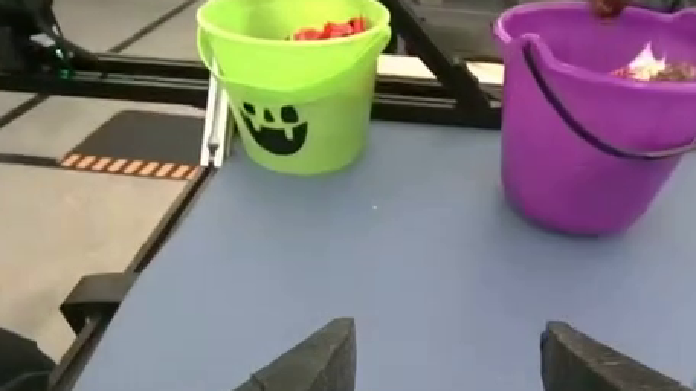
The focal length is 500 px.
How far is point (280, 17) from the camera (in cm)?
43.7
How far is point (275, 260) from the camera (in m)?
0.337
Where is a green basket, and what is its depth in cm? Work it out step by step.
Location: (290, 74)
Edges: (215, 80), (376, 80)
Span in the image = 376 − 215 = 161 px
Real span ≈ 12.0 cm
Depth = focal length × real span / span in the image = 500 × 12.0 / 161 = 37.3 cm
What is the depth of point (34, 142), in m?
1.964
